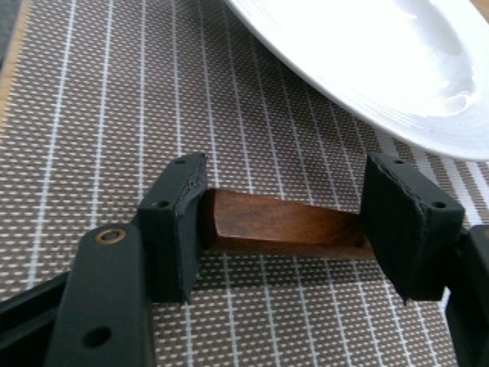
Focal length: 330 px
Tell me which of the plate and the dark brown wooden handle is more distant from the lens.
=> plate
